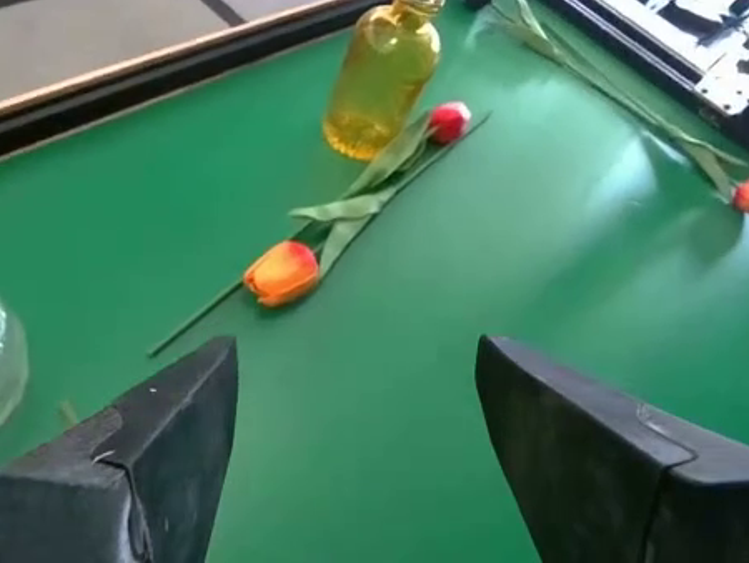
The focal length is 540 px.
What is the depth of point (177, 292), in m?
0.330
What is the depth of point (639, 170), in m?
0.531
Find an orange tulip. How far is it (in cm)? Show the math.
Location: (282, 272)
Opposite edges: (254, 293), (314, 253)
Apparent span = sqrt((314 - 254)^2 + (293 - 253)^2) = 72 px
True span: about 4.5 cm
Depth = focal length * true span / apparent span = 540 * 4.5 / 72 = 33.8 cm
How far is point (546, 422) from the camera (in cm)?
8.0
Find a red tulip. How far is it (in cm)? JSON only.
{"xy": [448, 120], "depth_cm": 45.2}
